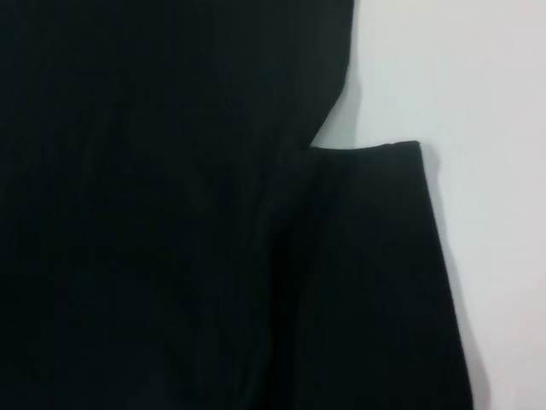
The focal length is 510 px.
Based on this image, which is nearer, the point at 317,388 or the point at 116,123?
the point at 317,388

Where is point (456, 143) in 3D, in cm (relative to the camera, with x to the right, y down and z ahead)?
(8.0, -2.8, 23.4)

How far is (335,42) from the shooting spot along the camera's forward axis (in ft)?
0.878

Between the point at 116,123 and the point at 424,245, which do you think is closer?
the point at 424,245

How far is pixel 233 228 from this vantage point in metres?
0.240

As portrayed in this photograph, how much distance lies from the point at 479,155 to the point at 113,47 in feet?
0.685

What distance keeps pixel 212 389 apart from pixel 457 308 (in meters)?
0.106

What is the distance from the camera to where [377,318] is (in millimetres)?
213

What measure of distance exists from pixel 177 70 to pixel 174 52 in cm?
1.3

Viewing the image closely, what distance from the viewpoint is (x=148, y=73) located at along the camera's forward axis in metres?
0.288

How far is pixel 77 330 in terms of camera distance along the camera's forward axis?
24.1 cm

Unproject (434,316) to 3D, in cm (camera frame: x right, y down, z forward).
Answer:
(6.3, 4.4, 20.8)

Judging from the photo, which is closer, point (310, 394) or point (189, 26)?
point (310, 394)

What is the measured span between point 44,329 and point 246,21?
0.188 meters

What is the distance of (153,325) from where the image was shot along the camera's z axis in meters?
0.233

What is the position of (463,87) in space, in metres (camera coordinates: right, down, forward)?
(0.087, -0.055, 0.244)

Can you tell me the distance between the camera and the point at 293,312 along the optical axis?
0.222 meters

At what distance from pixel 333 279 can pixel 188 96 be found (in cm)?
12.6

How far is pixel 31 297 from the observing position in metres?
0.253

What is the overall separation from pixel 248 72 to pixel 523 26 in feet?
0.444

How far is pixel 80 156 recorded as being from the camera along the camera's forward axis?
27.8 centimetres
